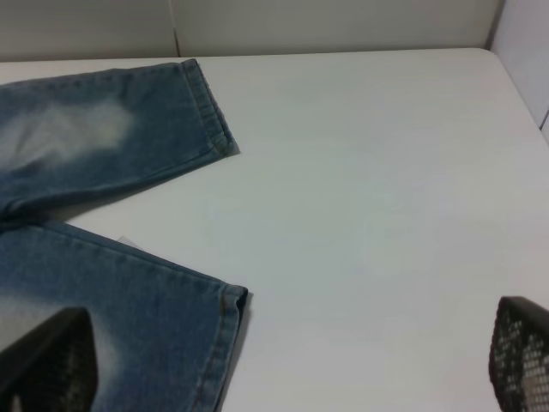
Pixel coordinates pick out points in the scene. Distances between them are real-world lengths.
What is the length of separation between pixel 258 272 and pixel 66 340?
355mm

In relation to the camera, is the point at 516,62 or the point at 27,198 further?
the point at 516,62

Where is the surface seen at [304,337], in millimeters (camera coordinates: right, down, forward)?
(22, 103, 412)

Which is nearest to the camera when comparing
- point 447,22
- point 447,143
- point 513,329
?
point 513,329

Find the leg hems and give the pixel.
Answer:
[227,300]

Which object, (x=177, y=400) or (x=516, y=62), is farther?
(x=516, y=62)

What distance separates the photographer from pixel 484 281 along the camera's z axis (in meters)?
0.448

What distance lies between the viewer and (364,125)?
587 millimetres

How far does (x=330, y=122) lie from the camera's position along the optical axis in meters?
0.590

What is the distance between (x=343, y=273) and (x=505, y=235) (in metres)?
0.157

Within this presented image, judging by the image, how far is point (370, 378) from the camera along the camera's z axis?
390 mm

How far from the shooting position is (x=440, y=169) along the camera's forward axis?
540 mm

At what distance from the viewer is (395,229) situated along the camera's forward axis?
1.594 feet

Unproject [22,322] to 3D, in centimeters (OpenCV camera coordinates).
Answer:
(-20.1, 9.2, 41.9)

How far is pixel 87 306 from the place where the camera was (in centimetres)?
42.8

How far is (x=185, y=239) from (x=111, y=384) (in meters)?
0.140

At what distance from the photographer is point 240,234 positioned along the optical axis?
48.1cm

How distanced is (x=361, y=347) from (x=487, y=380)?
0.094m
